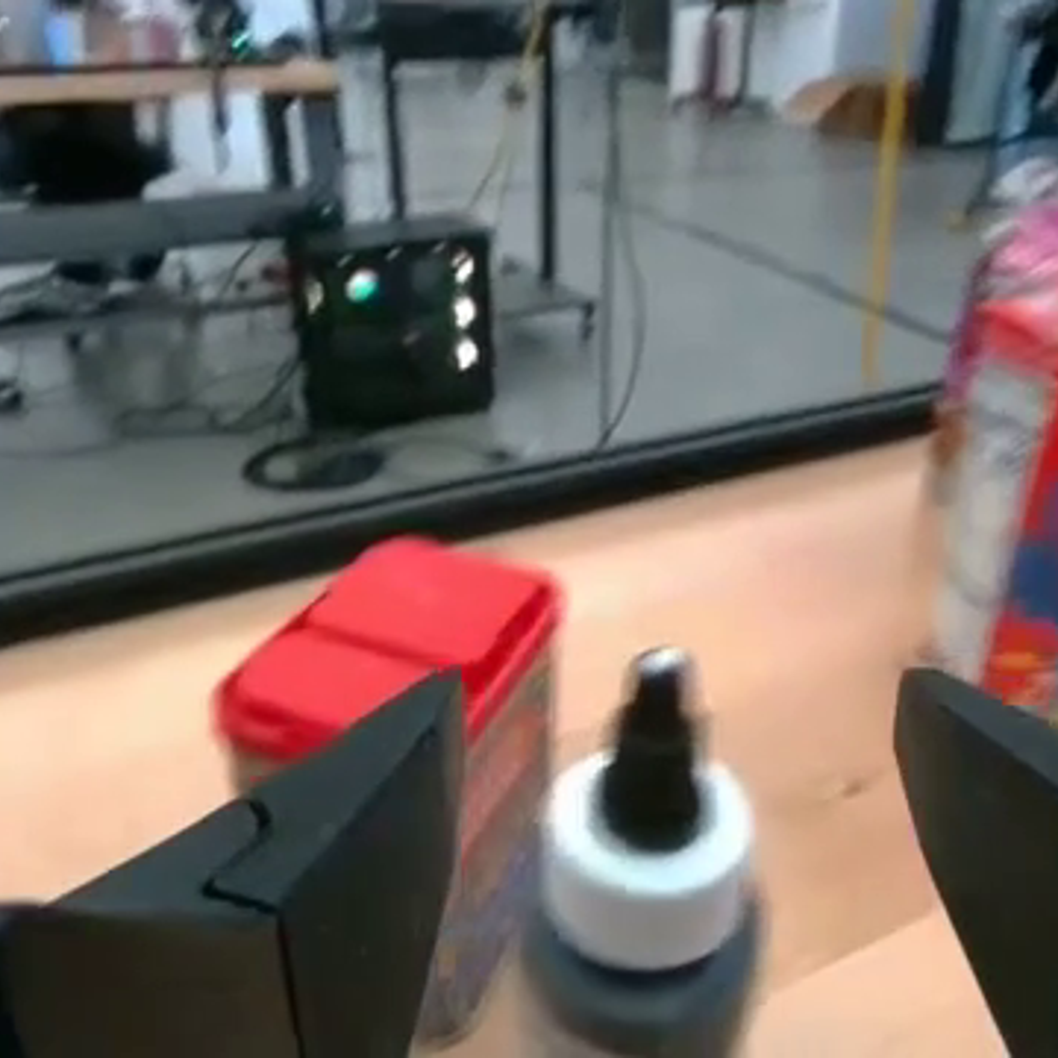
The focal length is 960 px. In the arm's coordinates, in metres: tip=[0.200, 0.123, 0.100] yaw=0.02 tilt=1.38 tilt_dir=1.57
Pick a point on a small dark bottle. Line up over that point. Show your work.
Small dark bottle: pixel (648, 853)
Where the gripper would land: (647, 876)
Error right in the picture: about 0.000 m
Error up in the picture: about 0.003 m
Picture right, in the arm's axes = (cos(yaw), sin(yaw)) = (cos(0.02), sin(0.02)) = (1.000, 0.020)
Picture up, in the arm's axes = (-sin(yaw), cos(yaw)) = (-0.020, 1.000)
Move = error right * picture right + error up * picture up = 0.000 * (1.000, 0.020) + 0.003 * (-0.020, 1.000) = (0.000, 0.003) m
Target = tip + move = (0.200, 0.123) + (0.000, 0.003) = (0.200, 0.126) m
Distance to move = sqrt(0.000^2 + 0.003^2) = 0.003 m
Lined up before the move (within 0.02 m)? 0.003 < 0.02, so yes
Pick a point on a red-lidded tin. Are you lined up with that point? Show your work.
Red-lidded tin: pixel (409, 621)
Where the gripper would land: (647, 876)
Error right in the picture: about -0.042 m
Error up in the picture: about 0.067 m
Picture right, in the arm's axes = (cos(yaw), sin(yaw)) = (cos(0.02), sin(0.02)) = (1.000, 0.020)
Picture up, in the arm's axes = (-sin(yaw), cos(yaw)) = (-0.020, 1.000)
Move = error right * picture right + error up * picture up = -0.042 * (1.000, 0.020) + 0.067 * (-0.020, 1.000) = (-0.043, 0.066) m
Target = tip + move = (0.200, 0.123) + (-0.043, 0.066) = (0.157, 0.189) m
Distance to move = sqrt((-0.043)^2 + 0.066^2) = 0.079 m
Lined up (within 0.02 m)? 0.079 >= 0.02, so no
